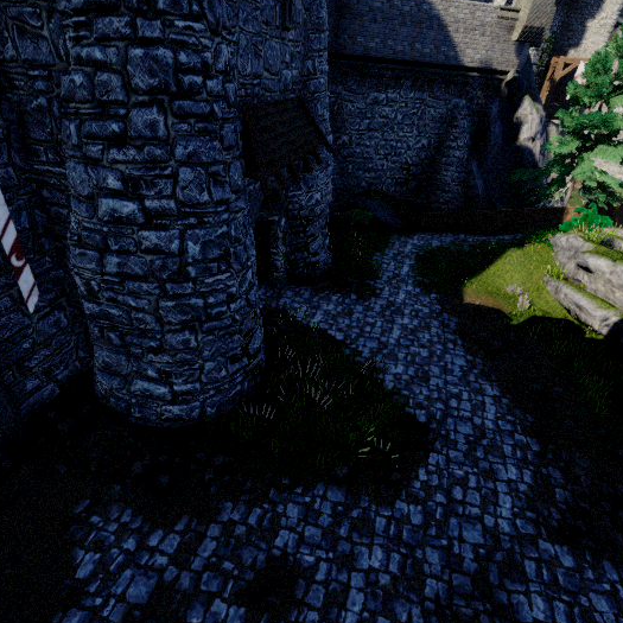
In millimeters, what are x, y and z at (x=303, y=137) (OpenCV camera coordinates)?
(-265, -5290, 11803)

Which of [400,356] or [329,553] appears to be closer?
[329,553]

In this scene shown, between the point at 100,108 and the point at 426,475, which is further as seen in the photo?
the point at 426,475

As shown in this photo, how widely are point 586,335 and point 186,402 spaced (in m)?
13.7

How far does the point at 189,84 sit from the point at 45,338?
665 cm

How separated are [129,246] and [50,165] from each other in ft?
8.37

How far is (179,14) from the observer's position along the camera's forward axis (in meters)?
5.93

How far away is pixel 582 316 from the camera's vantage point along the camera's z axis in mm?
13885

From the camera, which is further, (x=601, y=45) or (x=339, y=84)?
(x=601, y=45)

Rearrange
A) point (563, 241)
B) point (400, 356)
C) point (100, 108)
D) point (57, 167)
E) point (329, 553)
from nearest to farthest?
point (100, 108) → point (329, 553) → point (57, 167) → point (400, 356) → point (563, 241)

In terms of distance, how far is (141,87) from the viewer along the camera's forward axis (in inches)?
241

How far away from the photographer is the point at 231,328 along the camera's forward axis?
8.75 m

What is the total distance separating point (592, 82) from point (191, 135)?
21.2 meters

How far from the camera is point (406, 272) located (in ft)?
57.0

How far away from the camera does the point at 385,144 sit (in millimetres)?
22290

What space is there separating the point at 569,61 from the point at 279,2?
35.4 metres

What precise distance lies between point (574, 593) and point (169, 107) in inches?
428

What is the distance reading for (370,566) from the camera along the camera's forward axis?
6.77 metres

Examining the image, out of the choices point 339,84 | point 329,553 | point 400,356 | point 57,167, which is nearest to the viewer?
point 329,553

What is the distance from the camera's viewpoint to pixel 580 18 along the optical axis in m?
36.2

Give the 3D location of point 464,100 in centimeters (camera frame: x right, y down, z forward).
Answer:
(864, -1190, 2214)

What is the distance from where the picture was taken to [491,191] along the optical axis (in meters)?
23.7

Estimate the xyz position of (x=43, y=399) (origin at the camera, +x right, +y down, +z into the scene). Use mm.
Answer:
(-6601, 2175, 9157)
